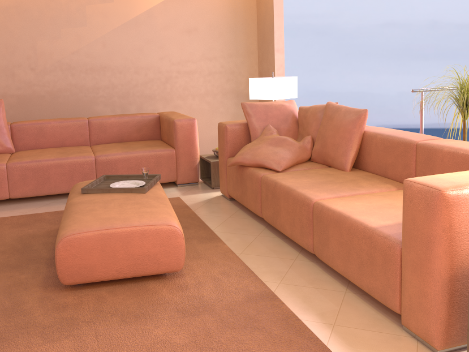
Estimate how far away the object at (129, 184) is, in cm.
341.6
